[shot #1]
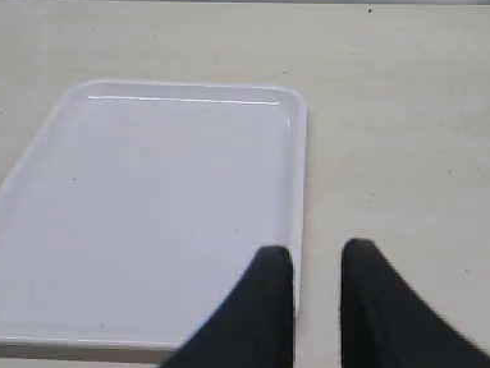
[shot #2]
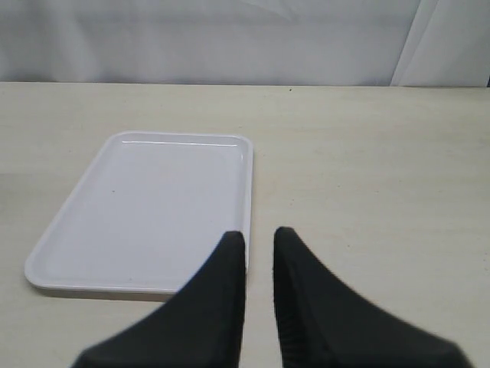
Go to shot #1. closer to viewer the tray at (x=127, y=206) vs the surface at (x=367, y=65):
the tray at (x=127, y=206)
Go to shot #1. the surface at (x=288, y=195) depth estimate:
42.8 centimeters
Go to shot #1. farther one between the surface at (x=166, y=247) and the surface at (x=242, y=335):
the surface at (x=166, y=247)
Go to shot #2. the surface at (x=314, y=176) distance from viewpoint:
47.0 centimeters
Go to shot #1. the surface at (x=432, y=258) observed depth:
37.8 centimeters
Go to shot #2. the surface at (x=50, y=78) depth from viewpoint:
73.1 centimeters
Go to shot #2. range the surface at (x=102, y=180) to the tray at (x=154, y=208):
8.5 centimeters
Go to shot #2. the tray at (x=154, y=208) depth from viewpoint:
41.7 centimeters
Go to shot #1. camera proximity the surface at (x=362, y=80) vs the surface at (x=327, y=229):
the surface at (x=327, y=229)
